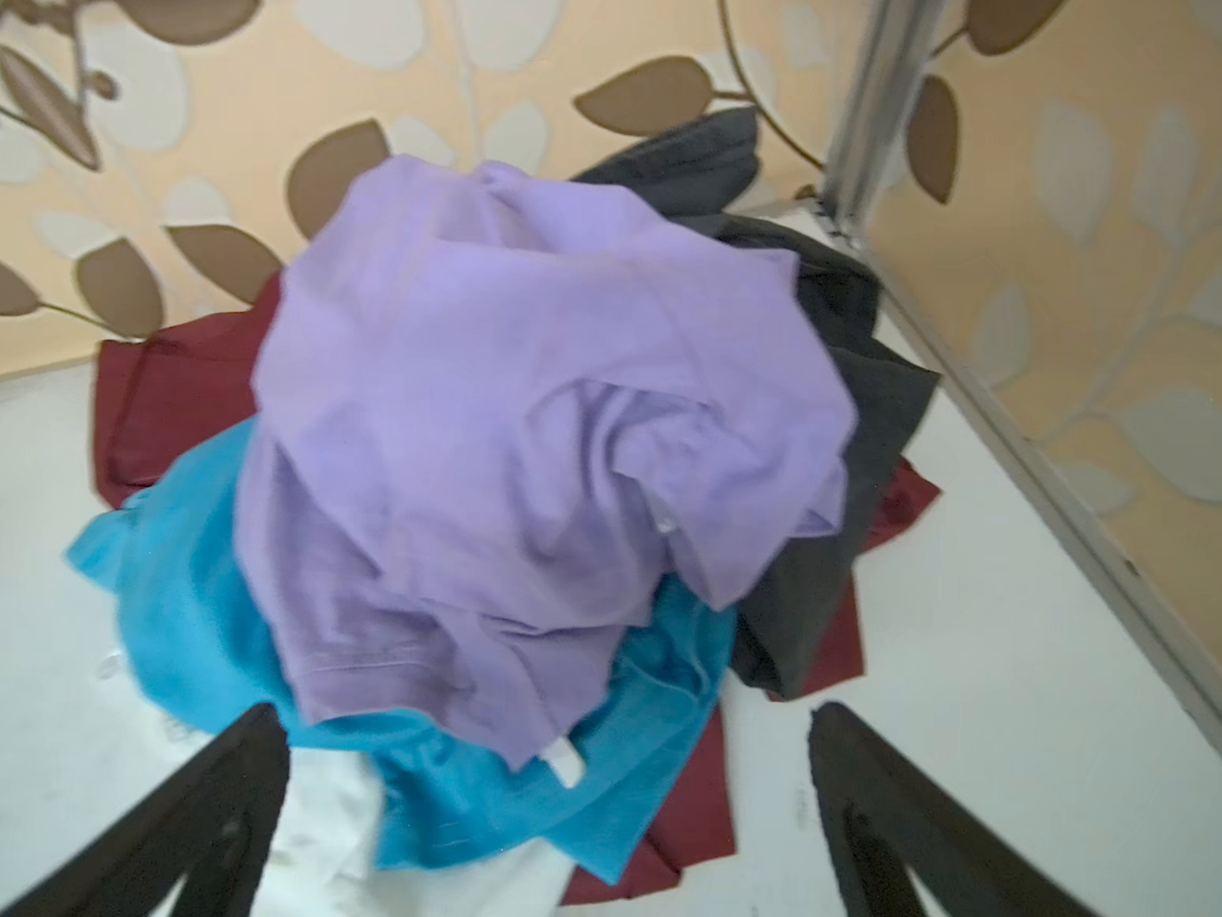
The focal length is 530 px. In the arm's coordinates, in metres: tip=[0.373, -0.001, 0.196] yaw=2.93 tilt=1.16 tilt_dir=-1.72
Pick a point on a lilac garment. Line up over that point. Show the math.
Lilac garment: at (511, 428)
Where the gripper would land: (586, 823)
Gap right in the image ≈ -0.012 m
Gap up in the image ≈ 0.092 m
Image right, in the arm's axes = (cos(yaw), sin(yaw)) = (cos(2.93), sin(2.93)) = (-0.978, 0.210)
Image up, in the arm's axes = (-sin(yaw), cos(yaw)) = (-0.210, -0.978)
Move = gap right · image right + gap up · image up = -0.012 · (-0.978, 0.210) + 0.092 · (-0.210, -0.978) = (-0.008, -0.092) m
New position = tip + move = (0.373, -0.001) + (-0.008, -0.092) = (0.365, -0.093) m
Distance to move = √((-0.008)² + (-0.092)²) = 0.092 m
Lined up before moving (within 0.02 m)? 0.092 ≥ 0.02, so no
